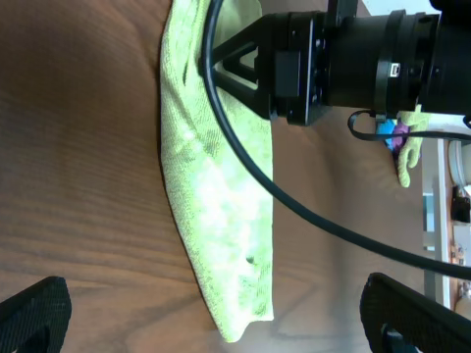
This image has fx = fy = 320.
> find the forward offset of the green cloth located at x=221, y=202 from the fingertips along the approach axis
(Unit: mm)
163 millimetres
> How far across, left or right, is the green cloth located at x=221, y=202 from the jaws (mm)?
right by 10 millimetres
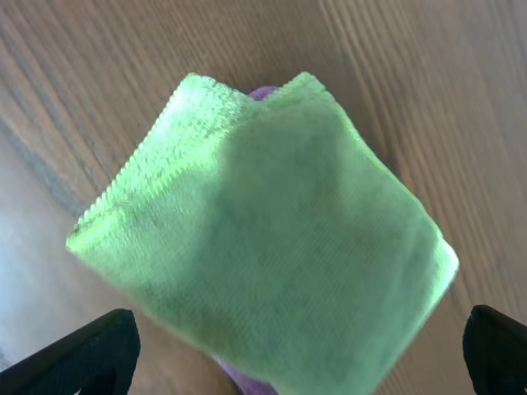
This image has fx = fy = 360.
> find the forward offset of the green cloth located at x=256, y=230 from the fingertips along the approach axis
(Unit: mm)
53 millimetres
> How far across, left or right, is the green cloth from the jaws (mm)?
left by 15 millimetres
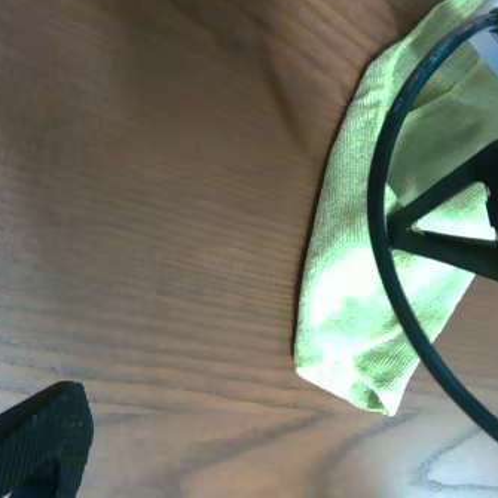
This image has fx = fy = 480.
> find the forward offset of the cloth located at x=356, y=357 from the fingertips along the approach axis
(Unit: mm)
154 millimetres
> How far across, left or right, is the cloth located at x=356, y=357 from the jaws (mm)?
right by 32 millimetres
